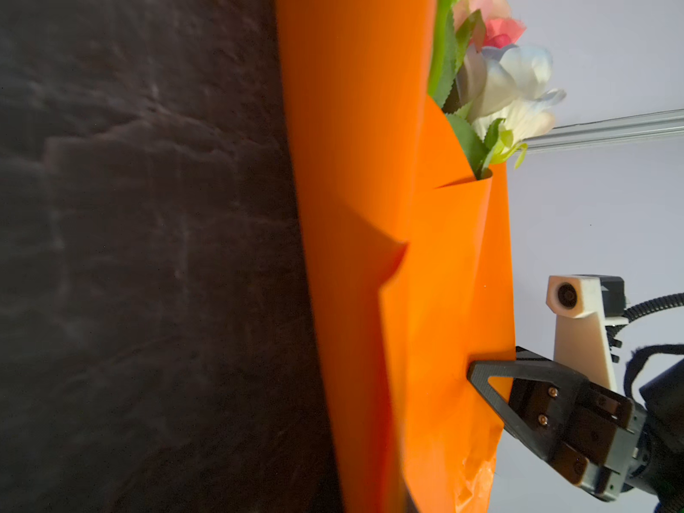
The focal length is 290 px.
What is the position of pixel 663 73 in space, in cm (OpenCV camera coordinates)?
(50.8, -27.1, 42.8)

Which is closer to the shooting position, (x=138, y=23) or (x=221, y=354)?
(x=138, y=23)

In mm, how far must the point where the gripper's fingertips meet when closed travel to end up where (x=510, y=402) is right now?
210

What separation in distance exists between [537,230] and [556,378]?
519 millimetres

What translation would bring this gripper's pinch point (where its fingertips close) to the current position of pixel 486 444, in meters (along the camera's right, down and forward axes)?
(0.113, 0.091, 0.133)

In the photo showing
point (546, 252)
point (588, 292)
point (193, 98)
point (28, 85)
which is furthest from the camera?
point (546, 252)

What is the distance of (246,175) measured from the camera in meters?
0.081

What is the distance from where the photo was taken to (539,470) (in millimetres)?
610

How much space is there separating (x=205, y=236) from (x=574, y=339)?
0.288 meters

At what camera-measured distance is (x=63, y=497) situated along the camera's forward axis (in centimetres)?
5.5

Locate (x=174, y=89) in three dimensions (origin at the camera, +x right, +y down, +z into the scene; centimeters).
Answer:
(-3.7, -3.5, 6.5)

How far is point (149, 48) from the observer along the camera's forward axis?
0.202 feet

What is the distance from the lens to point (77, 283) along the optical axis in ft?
0.179

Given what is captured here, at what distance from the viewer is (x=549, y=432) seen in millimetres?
211

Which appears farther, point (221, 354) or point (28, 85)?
point (221, 354)

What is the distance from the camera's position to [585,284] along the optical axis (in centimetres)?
22.1

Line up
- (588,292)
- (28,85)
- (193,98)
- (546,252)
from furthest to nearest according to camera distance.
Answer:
(546,252) > (588,292) > (193,98) > (28,85)

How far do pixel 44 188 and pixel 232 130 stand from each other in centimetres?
3.9

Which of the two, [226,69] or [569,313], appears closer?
[226,69]

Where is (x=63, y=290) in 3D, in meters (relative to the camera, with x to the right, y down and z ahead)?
(-0.049, 0.006, 0.053)

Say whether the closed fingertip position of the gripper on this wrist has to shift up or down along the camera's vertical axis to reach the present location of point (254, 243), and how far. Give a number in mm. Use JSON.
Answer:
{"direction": "up", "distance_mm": 53}

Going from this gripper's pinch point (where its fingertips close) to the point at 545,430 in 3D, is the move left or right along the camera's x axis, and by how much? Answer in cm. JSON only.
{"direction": "right", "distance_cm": 15.0}

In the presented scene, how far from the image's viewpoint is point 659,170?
1.732 ft

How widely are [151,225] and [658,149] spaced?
826 mm

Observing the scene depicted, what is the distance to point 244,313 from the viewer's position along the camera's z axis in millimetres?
86
